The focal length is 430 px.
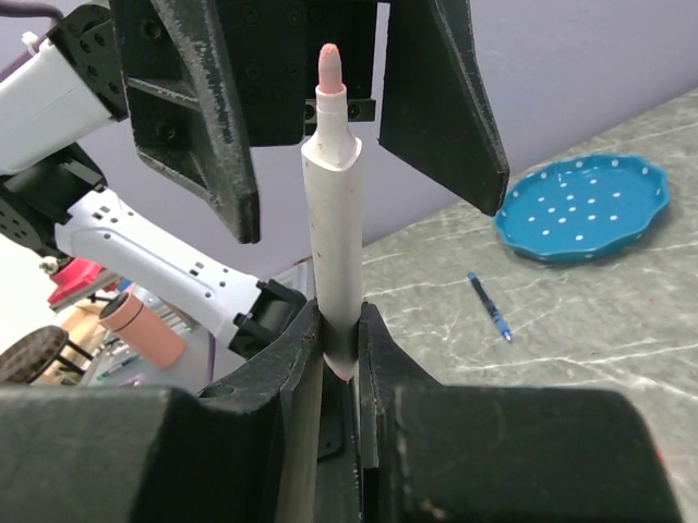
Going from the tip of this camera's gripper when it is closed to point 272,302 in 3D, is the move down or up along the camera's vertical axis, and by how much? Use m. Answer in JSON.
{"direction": "down", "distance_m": 0.026}

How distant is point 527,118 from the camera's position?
0.660 meters

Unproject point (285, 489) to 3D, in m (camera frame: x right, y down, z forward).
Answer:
(-0.012, 0.039, 0.072)

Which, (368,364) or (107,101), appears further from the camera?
(107,101)

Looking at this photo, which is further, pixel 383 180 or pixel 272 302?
pixel 383 180

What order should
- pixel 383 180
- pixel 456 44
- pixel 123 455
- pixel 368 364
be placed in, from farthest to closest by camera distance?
1. pixel 383 180
2. pixel 456 44
3. pixel 368 364
4. pixel 123 455

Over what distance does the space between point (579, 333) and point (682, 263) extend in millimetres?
126

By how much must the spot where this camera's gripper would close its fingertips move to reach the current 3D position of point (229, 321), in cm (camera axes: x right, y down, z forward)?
(-12.0, 4.3, 27.2)

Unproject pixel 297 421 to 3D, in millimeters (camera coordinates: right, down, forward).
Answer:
(-12, 31, 83)

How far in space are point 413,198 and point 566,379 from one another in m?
0.402

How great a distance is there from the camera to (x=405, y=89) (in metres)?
0.148

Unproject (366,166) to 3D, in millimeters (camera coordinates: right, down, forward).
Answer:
(15, -148, 680)

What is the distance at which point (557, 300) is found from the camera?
0.458 meters

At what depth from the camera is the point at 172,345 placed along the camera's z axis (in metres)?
0.729

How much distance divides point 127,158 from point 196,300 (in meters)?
0.357

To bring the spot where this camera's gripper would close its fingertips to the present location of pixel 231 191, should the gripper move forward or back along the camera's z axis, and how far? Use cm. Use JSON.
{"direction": "back", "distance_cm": 5.9}

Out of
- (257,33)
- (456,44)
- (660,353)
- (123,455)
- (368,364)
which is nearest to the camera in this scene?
(123,455)

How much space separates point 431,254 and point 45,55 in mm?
484

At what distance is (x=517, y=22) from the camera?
23.12 inches

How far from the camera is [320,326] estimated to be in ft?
0.407

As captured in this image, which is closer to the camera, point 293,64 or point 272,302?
point 293,64

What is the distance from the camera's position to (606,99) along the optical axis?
65.4 centimetres

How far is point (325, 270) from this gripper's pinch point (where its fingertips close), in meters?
0.046

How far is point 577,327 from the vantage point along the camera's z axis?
0.422m

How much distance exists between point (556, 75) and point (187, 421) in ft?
2.380

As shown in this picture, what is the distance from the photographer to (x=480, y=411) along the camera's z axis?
3.3 centimetres

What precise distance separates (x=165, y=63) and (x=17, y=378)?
1764 mm
